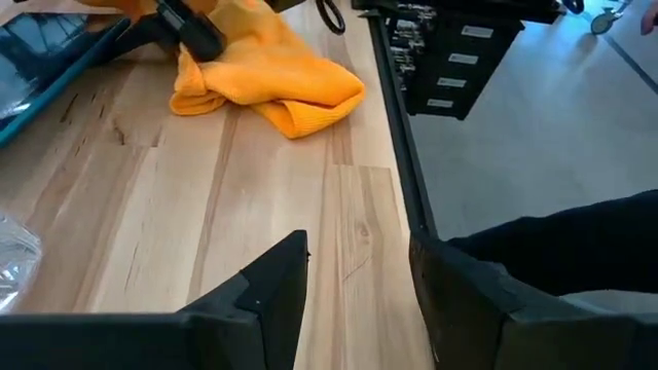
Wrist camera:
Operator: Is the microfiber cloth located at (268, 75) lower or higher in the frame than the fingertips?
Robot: Higher.
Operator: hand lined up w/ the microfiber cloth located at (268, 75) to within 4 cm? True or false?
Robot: False.
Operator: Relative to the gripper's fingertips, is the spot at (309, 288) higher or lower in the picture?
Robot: Lower.
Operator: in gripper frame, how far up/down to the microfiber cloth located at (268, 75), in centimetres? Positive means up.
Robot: 4.9
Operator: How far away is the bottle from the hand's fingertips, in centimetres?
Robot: 19.2
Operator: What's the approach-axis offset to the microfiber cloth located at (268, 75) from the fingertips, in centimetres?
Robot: 18.8
